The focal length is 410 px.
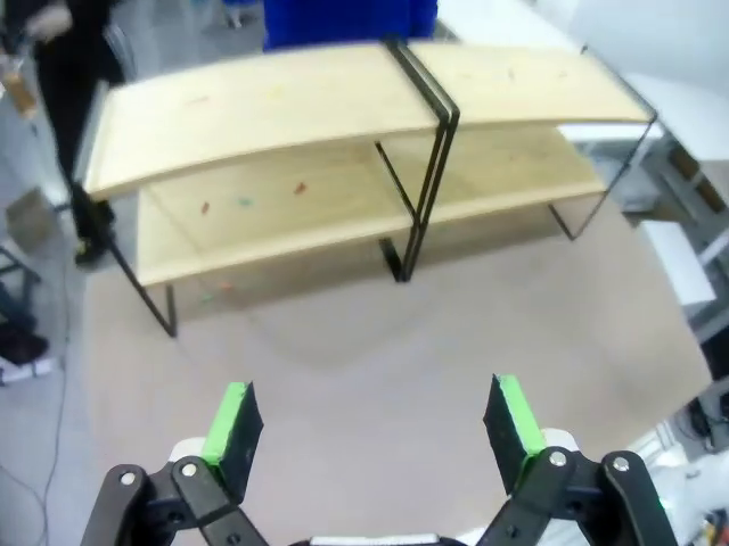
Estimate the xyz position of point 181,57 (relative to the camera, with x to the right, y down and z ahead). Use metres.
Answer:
(-1.136, -1.372, 2.117)

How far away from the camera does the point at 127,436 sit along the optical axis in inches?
21.24

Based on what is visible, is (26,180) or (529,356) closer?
(529,356)

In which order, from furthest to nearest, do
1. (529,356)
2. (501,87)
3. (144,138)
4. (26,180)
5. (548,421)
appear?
(26,180)
(529,356)
(548,421)
(501,87)
(144,138)

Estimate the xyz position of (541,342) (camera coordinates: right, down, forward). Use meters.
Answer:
(0.314, 0.114, 0.688)

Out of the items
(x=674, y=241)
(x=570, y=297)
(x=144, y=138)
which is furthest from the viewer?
(x=674, y=241)

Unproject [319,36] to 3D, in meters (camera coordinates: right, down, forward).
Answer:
(-0.114, -0.597, 0.892)

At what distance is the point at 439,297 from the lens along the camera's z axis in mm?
717

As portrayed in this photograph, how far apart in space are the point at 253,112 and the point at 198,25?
272.2cm

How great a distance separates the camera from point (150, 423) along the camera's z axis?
0.557 m

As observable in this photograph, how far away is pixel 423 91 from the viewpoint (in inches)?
17.83

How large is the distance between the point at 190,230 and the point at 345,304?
28.2 centimetres

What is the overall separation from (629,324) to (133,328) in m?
0.940

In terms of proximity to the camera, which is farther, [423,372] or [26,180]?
[26,180]

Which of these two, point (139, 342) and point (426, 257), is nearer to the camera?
point (139, 342)

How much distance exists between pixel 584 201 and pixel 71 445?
5.795 ft

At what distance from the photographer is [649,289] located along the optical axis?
77.1 cm

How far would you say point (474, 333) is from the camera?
68.7 centimetres

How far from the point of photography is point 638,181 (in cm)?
190.3

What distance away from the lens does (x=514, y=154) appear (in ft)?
2.284

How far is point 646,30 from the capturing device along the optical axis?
4.494 feet

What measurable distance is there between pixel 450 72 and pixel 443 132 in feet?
0.426

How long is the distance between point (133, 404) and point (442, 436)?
1.608 ft
